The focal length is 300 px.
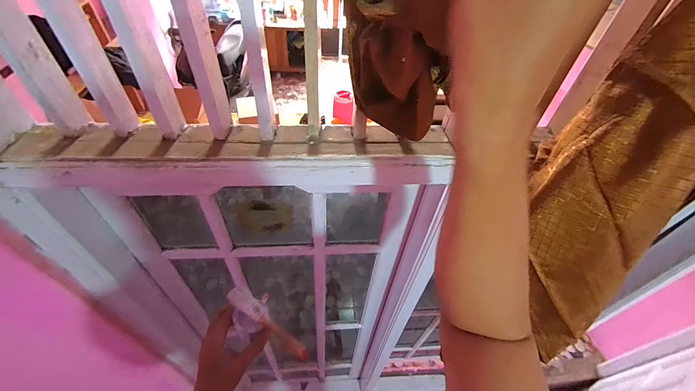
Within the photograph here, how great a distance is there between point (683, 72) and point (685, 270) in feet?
2.47

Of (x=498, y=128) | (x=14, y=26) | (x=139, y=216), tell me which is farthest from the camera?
(x=139, y=216)

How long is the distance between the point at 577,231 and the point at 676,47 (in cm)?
18.5

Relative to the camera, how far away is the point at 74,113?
1.295 ft

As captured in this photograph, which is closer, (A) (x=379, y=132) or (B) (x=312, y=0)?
(B) (x=312, y=0)

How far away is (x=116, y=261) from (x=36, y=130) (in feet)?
1.06

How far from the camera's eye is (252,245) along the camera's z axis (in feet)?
2.22

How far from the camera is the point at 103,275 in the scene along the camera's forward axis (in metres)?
0.63

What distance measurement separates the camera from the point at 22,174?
0.39 meters

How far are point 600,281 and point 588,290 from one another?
0.070 feet

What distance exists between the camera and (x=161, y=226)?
2.150 feet

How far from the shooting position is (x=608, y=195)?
29.9cm

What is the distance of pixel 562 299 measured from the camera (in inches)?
15.65

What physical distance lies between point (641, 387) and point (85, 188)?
2205 millimetres

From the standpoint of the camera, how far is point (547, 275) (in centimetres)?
37.8

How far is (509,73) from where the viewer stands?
16.4cm

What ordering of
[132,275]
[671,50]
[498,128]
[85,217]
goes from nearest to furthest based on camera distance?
[498,128] → [671,50] → [85,217] → [132,275]

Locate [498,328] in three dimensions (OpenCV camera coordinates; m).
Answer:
(0.143, 0.127, 0.281)

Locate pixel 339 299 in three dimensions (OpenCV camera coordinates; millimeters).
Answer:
(-61, 777, 2219)

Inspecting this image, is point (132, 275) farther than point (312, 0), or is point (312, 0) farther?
point (132, 275)

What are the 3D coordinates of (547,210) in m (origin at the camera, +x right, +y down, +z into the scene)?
(0.230, 0.017, 0.339)

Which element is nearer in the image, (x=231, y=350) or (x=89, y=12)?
(x=89, y=12)

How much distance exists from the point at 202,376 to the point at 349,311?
180.3cm
